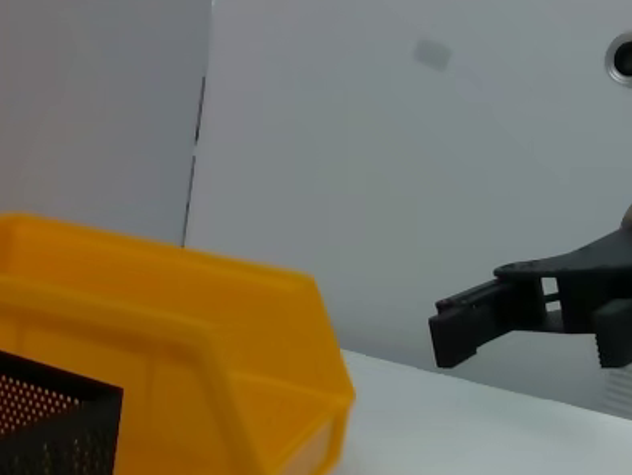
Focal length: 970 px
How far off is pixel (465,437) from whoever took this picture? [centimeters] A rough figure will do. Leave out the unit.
67

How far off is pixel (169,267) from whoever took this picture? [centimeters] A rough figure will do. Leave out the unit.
54

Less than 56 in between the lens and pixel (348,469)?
Yes.

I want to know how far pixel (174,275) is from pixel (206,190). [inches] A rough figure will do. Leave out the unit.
15

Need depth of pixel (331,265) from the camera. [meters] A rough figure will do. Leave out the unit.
0.89

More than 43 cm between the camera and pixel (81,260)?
Yes.

